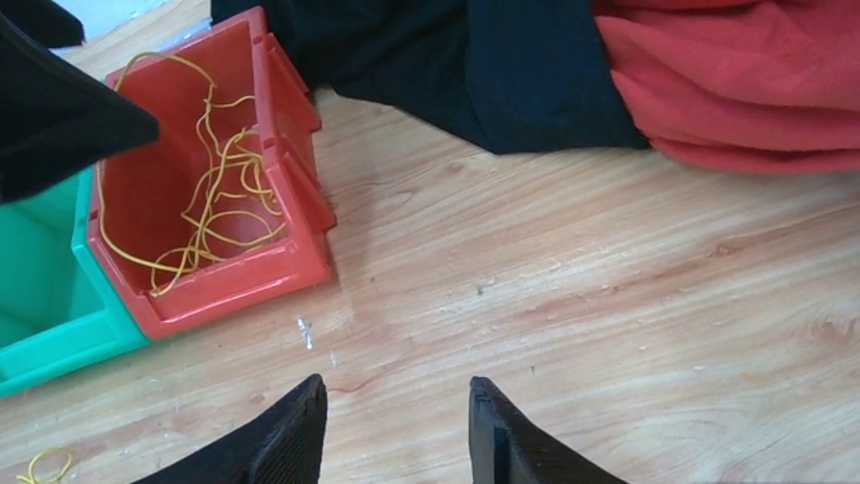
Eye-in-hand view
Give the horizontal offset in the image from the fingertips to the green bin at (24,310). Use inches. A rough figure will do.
Roughly 11 in to the left for the green bin at (24,310).
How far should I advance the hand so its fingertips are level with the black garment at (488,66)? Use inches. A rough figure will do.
I'd say 9 in.
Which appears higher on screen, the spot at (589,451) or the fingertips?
In the picture, the fingertips appear higher than the spot at (589,451).
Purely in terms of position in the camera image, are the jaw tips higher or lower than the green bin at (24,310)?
The jaw tips are lower in the camera image.
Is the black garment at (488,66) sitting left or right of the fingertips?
Right.
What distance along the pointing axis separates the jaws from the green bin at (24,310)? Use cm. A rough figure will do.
Approximately 18 cm.
